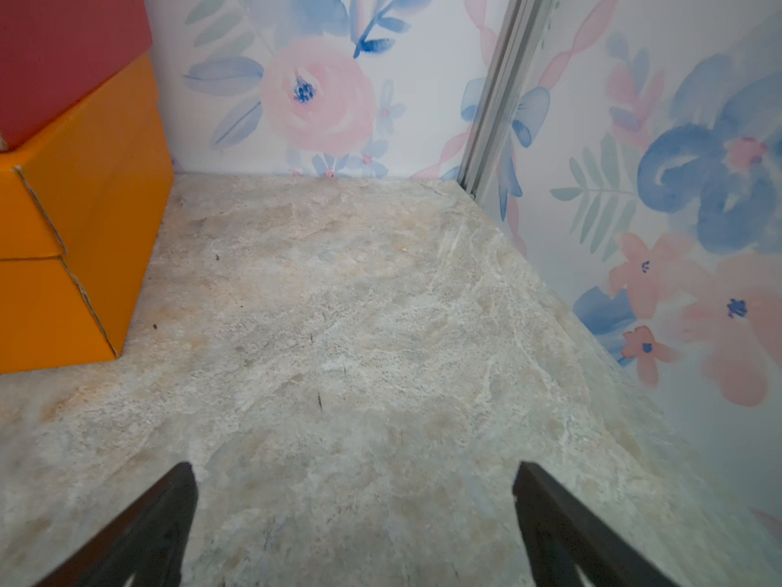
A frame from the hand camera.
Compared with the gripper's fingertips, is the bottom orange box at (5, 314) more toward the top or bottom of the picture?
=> top
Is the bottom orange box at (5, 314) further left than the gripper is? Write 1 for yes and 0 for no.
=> 1
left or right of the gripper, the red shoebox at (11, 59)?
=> left
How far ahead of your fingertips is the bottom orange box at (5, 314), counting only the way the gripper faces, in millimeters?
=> 83
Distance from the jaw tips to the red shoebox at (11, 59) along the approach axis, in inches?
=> 4.0
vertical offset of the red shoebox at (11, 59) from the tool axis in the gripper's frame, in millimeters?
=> up by 109
